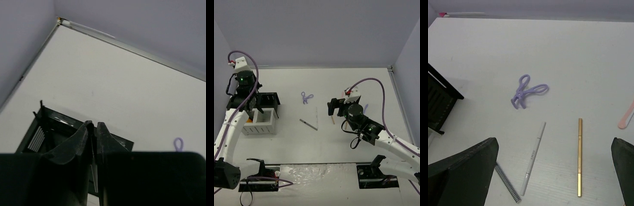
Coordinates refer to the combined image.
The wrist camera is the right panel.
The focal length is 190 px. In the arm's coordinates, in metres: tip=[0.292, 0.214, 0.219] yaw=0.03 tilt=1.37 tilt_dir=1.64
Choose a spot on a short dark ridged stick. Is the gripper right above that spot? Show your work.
Short dark ridged stick: pixel (508, 181)
Spot straight below the gripper: (577, 186)
Gap right in the picture ≈ -0.131 m
Gap up in the picture ≈ 0.012 m
Picture right, in the arm's axes = (cos(yaw), sin(yaw)) = (cos(0.03), sin(0.03)) = (1.000, 0.030)
Picture up, in the arm's axes = (-sin(yaw), cos(yaw)) = (-0.030, 1.000)
Move = gap right · picture right + gap up · picture up = -0.131 · (1.000, 0.030) + 0.012 · (-0.030, 1.000) = (-0.131, 0.008) m
New position = tip + move = (0.292, 0.214) + (-0.131, 0.008) = (0.161, 0.222) m
Length of the move = √((-0.131)² + 0.008²) = 0.131 m
Lined up (within 0.02 m)? 0.131 ≥ 0.02, so no
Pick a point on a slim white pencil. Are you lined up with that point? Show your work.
Slim white pencil: pixel (533, 157)
Spot straight below the gripper: (577, 186)
Gap right in the picture ≈ -0.083 m
Gap up in the picture ≈ 0.057 m
Picture right, in the arm's axes = (cos(yaw), sin(yaw)) = (cos(0.03), sin(0.03)) = (1.000, 0.030)
Picture up, in the arm's axes = (-sin(yaw), cos(yaw)) = (-0.030, 1.000)
Move = gap right · picture right + gap up · picture up = -0.083 · (1.000, 0.030) + 0.057 · (-0.030, 1.000) = (-0.085, 0.055) m
New position = tip + move = (0.292, 0.214) + (-0.085, 0.055) = (0.207, 0.269) m
Length of the move = √((-0.085)² + 0.055²) = 0.101 m
Lined up (within 0.02 m)? 0.101 ≥ 0.02, so no
